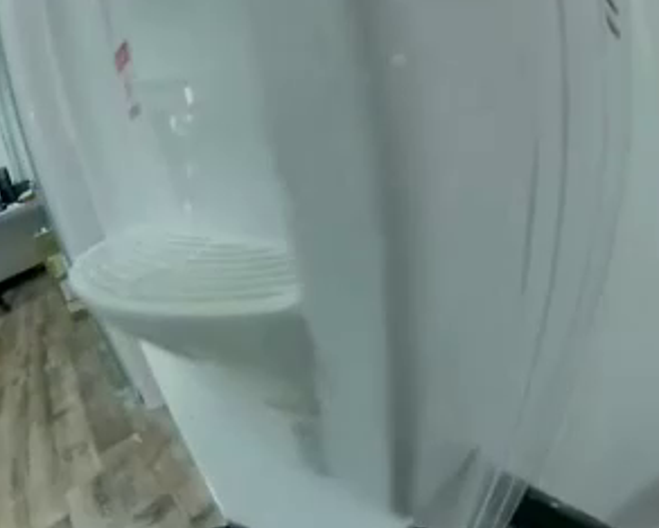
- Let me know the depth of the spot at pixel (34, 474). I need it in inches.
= 20.7
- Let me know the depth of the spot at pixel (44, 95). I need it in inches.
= 20.4
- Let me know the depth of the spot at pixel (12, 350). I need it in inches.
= 49.7
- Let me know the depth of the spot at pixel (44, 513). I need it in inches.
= 16.8
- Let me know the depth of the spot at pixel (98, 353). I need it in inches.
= 41.9
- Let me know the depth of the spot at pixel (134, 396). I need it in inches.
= 30.8
